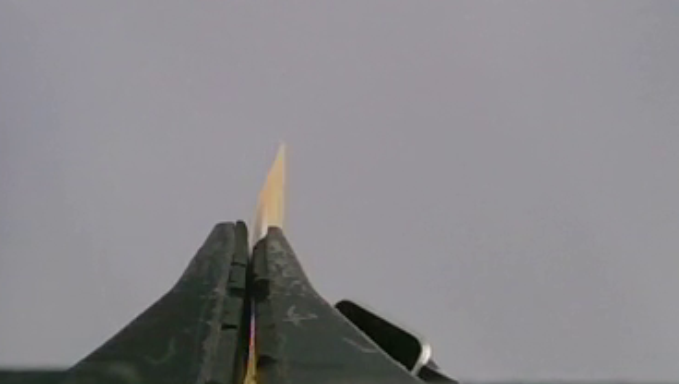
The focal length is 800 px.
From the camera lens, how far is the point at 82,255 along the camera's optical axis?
2.536 feet

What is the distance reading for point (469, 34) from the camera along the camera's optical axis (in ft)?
2.930

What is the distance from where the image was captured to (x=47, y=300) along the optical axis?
75.9cm

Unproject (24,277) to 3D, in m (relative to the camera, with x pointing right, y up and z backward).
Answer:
(-0.310, -0.084, -0.757)

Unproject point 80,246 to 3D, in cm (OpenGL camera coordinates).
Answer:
(-25.9, -5.4, -77.4)

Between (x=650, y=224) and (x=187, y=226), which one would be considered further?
(x=650, y=224)

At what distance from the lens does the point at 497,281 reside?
0.850 meters

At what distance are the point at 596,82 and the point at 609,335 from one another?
274 millimetres

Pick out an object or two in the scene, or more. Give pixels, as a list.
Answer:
- card (273,189)

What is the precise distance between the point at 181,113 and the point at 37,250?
200 millimetres

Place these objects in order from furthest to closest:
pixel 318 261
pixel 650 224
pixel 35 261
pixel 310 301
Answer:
1. pixel 650 224
2. pixel 318 261
3. pixel 35 261
4. pixel 310 301

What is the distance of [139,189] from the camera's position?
0.795 m

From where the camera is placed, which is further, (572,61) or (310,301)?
(572,61)

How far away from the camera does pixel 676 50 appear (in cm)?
93.3

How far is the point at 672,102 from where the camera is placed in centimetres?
92.0

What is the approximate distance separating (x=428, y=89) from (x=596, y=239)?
0.237m

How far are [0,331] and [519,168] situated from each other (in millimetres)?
557

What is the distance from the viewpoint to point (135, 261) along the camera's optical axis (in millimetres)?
784
